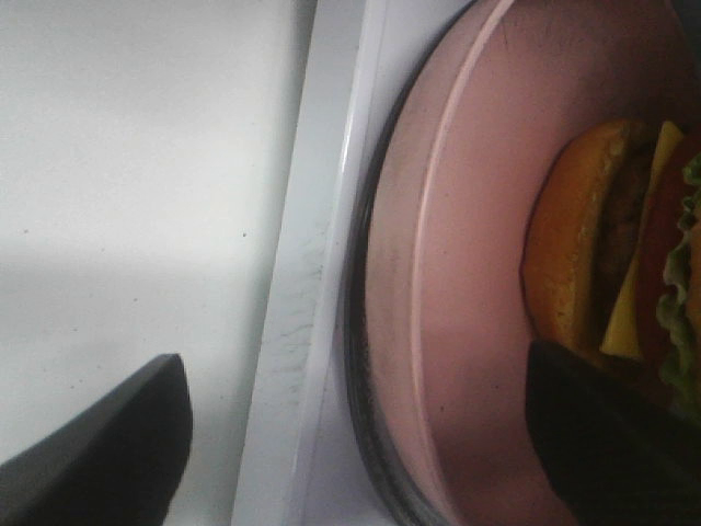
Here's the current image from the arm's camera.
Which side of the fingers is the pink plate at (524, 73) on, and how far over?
right by 6.1 cm
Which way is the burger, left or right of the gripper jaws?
right
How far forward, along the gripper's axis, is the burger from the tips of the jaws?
6.5 cm
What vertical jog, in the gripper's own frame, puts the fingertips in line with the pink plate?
up by 5.9 cm
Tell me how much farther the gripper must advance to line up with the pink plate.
9.3 cm
